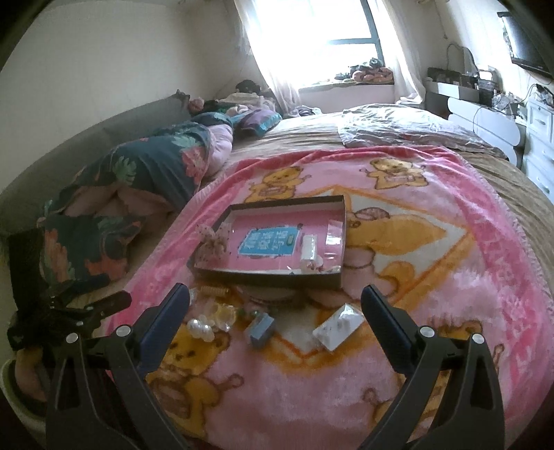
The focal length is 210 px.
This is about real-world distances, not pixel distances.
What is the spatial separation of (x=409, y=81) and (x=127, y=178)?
291.0 centimetres

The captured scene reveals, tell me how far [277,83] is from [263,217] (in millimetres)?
2515

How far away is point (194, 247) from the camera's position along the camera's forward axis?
51.9 centimetres

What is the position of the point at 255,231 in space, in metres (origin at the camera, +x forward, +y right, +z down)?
(0.497, -0.045, 0.010)

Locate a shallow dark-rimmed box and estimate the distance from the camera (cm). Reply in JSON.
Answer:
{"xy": [267, 277], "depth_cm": 33.6}

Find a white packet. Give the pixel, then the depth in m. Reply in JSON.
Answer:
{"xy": [339, 327], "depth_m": 0.248}

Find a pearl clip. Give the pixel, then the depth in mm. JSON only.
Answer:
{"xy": [201, 329], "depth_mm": 284}

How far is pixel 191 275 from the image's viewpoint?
432 mm

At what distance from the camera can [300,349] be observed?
0.247m

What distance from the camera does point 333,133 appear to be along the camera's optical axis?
0.994 metres

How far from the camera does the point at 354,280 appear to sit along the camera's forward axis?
1.057 feet

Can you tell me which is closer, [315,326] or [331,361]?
[331,361]

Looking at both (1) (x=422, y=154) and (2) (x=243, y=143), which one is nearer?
(1) (x=422, y=154)

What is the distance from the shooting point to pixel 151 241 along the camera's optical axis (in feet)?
2.064

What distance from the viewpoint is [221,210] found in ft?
2.074

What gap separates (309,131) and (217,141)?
54.6 cm

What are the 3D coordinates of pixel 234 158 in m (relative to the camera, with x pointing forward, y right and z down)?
(1.085, -0.219, -0.370)

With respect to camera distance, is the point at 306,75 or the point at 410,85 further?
the point at 306,75

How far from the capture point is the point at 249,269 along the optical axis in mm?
402

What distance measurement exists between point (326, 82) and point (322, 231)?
276.8cm
